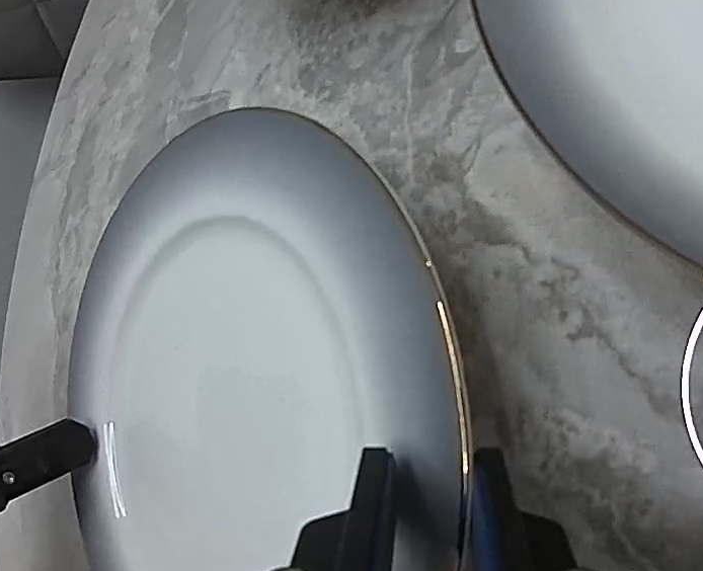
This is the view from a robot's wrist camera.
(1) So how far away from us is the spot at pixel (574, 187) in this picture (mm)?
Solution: 140 millimetres
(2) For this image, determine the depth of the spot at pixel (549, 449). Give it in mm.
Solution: 131 millimetres
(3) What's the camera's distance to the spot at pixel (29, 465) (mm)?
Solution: 210 millimetres
